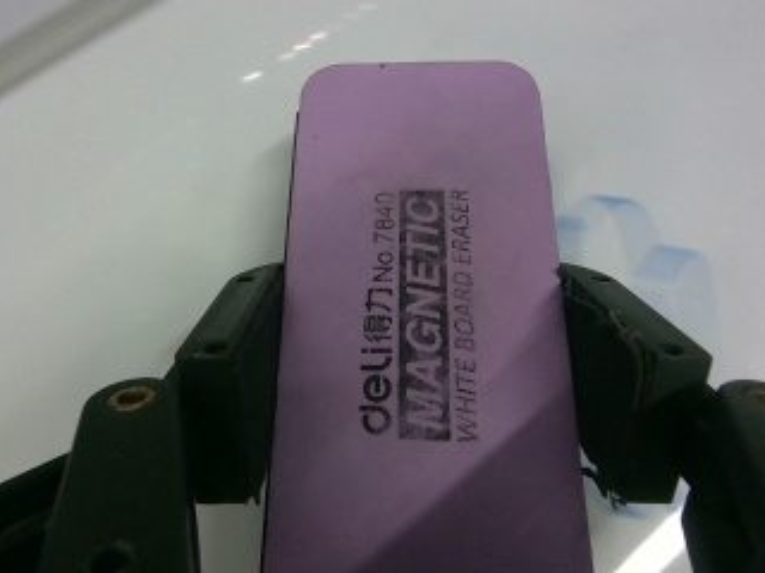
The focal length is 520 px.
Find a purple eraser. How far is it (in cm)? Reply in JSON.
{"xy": [426, 483], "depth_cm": 7.6}
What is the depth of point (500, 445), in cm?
7.7
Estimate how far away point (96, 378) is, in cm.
12.1
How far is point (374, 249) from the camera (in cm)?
8.8
